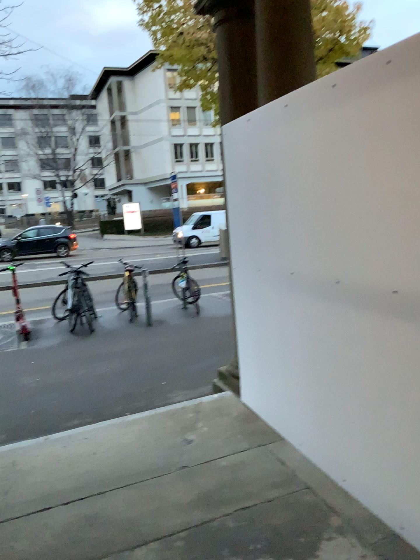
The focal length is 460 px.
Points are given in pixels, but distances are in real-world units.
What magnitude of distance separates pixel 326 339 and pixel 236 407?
1.27 meters

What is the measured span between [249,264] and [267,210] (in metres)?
0.48

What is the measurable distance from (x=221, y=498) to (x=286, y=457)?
53 cm

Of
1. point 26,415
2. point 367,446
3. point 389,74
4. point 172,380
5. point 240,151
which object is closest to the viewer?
point 389,74

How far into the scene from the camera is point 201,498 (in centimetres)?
243

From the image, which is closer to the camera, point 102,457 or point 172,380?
point 102,457

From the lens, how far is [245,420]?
10.8ft

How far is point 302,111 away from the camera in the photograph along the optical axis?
2486 millimetres

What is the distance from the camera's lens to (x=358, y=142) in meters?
2.08

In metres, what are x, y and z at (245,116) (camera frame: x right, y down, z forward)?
(0.25, -1.08, 3.17)

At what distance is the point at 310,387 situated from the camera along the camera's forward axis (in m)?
2.72

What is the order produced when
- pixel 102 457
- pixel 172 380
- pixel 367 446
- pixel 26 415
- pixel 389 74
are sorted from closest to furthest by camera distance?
pixel 389 74 < pixel 367 446 < pixel 102 457 < pixel 26 415 < pixel 172 380

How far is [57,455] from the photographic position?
3020mm

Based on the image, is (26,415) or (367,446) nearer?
(367,446)

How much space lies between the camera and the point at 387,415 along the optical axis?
2.12 meters

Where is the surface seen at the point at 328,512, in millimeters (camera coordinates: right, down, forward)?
(577, 1154, 2248)

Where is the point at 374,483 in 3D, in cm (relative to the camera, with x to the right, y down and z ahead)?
(80, 101, 224)

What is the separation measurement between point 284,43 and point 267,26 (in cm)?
36

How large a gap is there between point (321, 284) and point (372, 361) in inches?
20.0

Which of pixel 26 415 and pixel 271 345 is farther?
pixel 26 415

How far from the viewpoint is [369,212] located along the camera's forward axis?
208cm

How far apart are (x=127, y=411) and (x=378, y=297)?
2.84 metres

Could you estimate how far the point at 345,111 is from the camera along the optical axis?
215 cm
